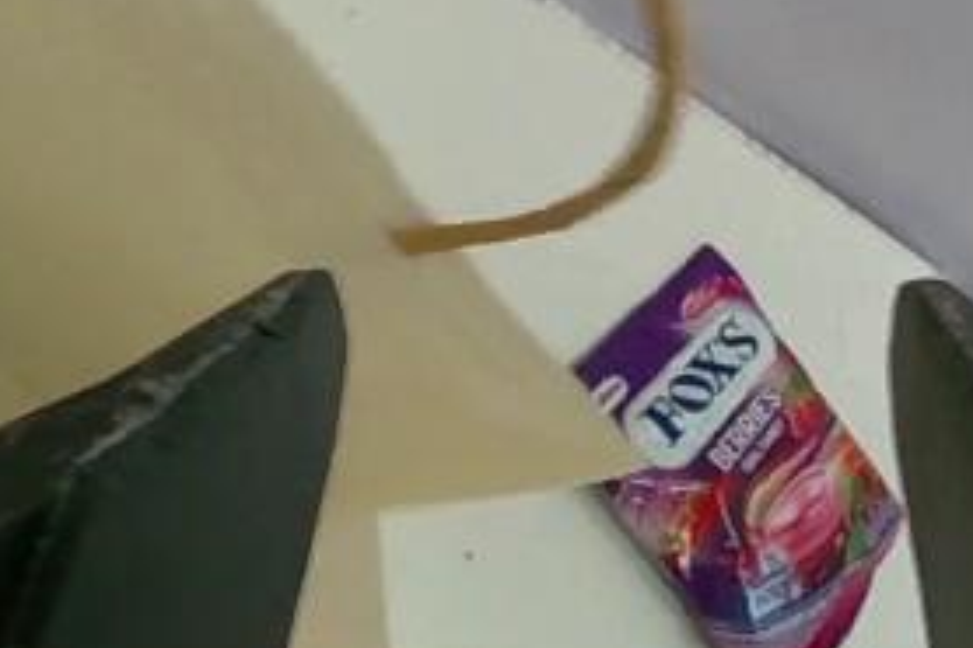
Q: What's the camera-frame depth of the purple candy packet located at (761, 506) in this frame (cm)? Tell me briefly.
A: Close to 58.2 cm.
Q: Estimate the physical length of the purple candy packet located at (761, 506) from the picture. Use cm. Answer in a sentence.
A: I'd say 16.8 cm.
